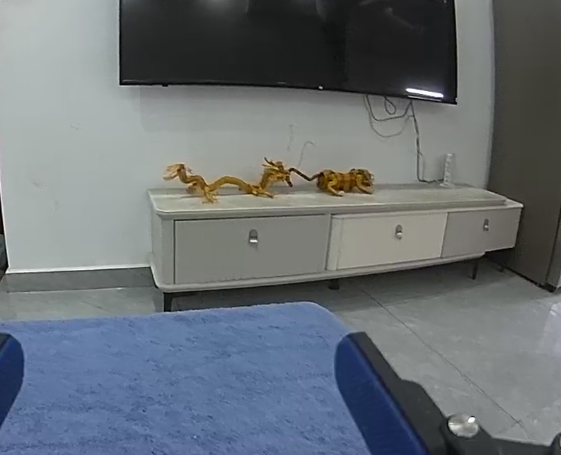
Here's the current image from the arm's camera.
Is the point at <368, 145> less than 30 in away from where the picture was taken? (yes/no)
no

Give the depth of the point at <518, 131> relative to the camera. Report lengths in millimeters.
roughly 2083 mm

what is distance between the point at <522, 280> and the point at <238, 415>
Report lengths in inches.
roughly 85.8 in

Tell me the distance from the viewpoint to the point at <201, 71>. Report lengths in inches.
roughly 59.8 in

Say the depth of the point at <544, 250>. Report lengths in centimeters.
roughly 198.0 cm

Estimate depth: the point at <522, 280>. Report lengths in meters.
roughly 2.106 m

